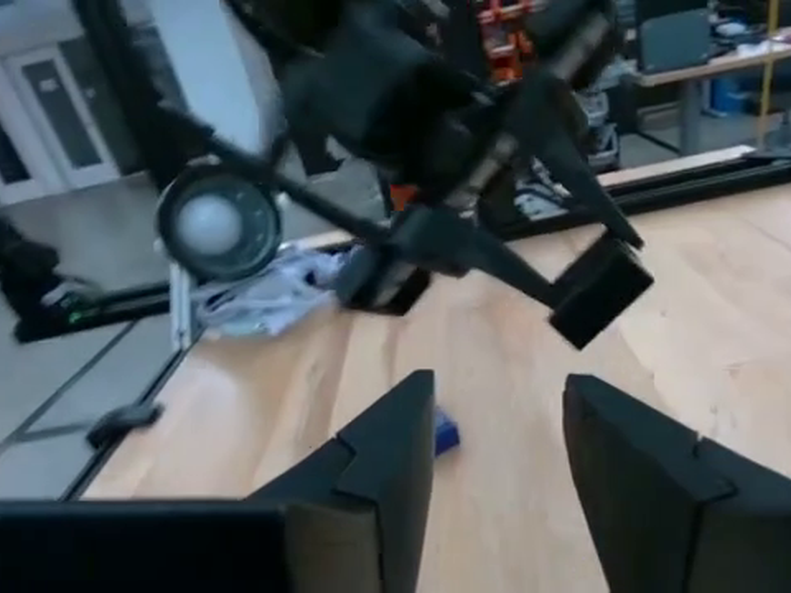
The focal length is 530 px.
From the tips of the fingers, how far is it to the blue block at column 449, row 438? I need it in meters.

0.249

